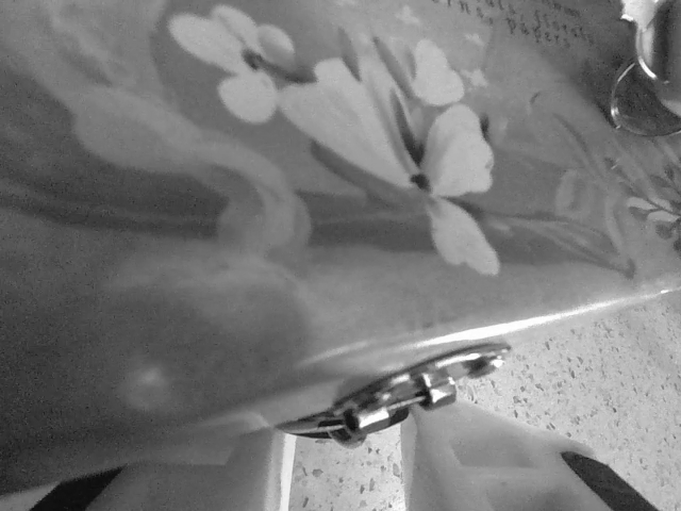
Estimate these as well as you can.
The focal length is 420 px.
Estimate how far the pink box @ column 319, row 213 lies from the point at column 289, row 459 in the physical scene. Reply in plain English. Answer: Straight-line distance, the point at column 289, row 459 to the pink box @ column 319, row 213: 0.071 meters.
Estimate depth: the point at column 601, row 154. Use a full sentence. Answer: The depth at the point at column 601, row 154 is 0.064 meters.
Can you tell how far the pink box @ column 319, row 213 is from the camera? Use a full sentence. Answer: The pink box @ column 319, row 213 lies at roughly 0.034 meters from the camera.
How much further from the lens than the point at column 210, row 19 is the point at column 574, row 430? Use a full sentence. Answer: The range offset of the point at column 574, row 430 beyond the point at column 210, row 19 is 0.124 meters.
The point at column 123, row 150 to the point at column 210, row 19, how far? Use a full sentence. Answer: The point at column 123, row 150 and the point at column 210, row 19 sit about 0.016 meters from each other.
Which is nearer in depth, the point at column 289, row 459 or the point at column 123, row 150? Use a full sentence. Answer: Of the point at column 289, row 459 and the point at column 123, row 150, nearest the camera position is the point at column 123, row 150.
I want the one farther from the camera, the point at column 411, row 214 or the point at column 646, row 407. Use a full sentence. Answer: Of the point at column 411, row 214 and the point at column 646, row 407, the one farther from the camera is the point at column 646, row 407.
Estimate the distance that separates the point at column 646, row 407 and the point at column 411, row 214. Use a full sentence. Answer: Between the point at column 646, row 407 and the point at column 411, row 214, the distance is 0.216 meters.
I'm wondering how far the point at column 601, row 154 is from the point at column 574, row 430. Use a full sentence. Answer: The Euclidean distance from the point at column 574, row 430 to the point at column 601, row 154 measures 0.139 meters.
